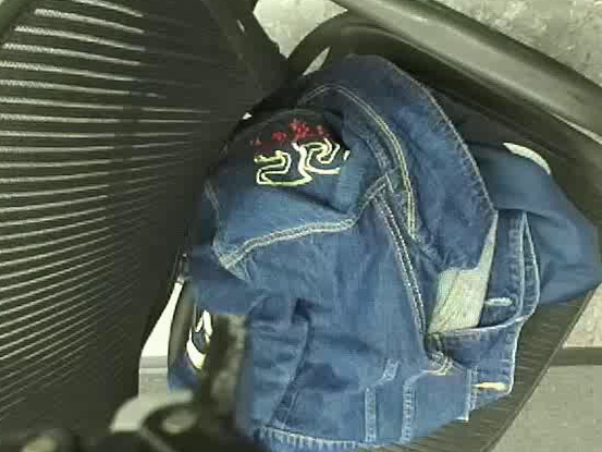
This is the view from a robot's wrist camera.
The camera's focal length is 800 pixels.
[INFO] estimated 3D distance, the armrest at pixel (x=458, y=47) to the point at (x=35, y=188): 0.333 m
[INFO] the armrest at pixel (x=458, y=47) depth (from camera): 0.620 m
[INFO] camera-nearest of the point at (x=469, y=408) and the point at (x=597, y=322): the point at (x=469, y=408)
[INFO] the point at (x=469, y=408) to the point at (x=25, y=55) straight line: 0.654 m
